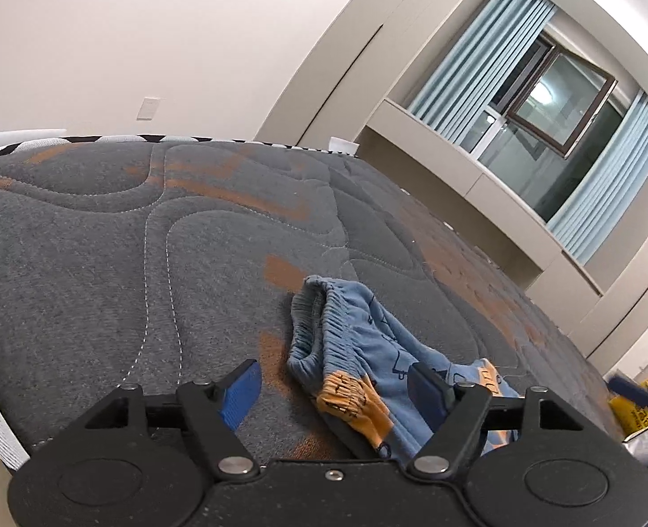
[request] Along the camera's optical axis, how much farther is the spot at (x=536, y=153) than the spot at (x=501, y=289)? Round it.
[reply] About 129 cm.
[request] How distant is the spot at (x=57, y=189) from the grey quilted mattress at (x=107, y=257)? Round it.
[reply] About 8 cm.
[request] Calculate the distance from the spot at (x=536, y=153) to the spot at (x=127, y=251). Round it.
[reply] About 292 cm.
